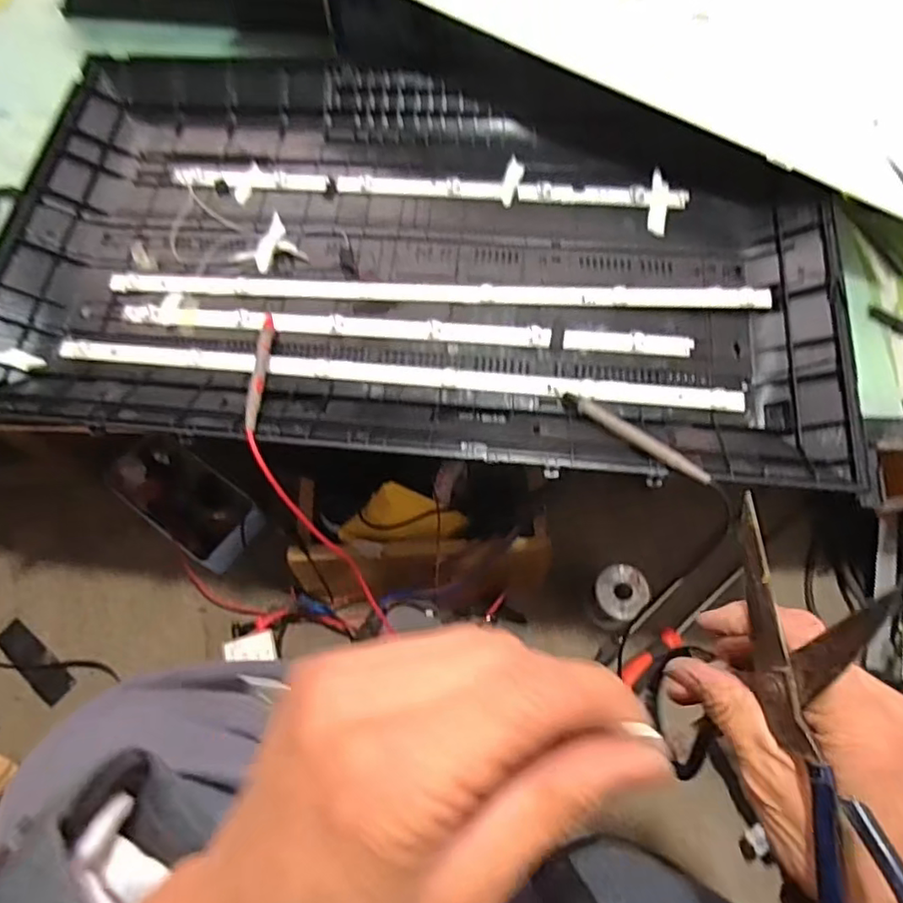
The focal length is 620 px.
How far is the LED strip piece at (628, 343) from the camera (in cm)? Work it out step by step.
Endpoints: (562, 339), (694, 347)
Real size ≈ 11.2 cm
Size in the image = √((694 − 562)² + (347 − 339)²) = 132 px
Distance = focal length × real size ÷ size in the image = 620 × 11.2 ÷ 132 = 52.6 cm
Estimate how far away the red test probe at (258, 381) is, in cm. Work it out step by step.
Endpoints: (270, 314), (248, 433)
Real size ≈ 9.8 cm
Size in the image = √((270 − 248)² + (433 − 314)²) = 121 px
Distance = focal length × real size ÷ size in the image = 620 × 9.8 ÷ 121 = 50.2 cm
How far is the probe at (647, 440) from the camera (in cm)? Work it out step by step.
Endpoints: (562, 394), (715, 483)
Real size ≈ 13.3 cm
Size in the image = √((715 − 562)² + (483 − 394)²) = 177 px
Distance = focal length × real size ÷ size in the image = 620 × 13.3 ÷ 177 = 46.6 cm
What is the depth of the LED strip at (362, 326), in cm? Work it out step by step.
Endpoints: (120, 315), (551, 339)
Real size ≈ 37.7 cm
Size in the image = √((551 − 120)² + (339 − 315)²) = 432 px
Distance = focal length × real size ÷ size in the image = 620 × 37.7 ÷ 432 = 54.1 cm
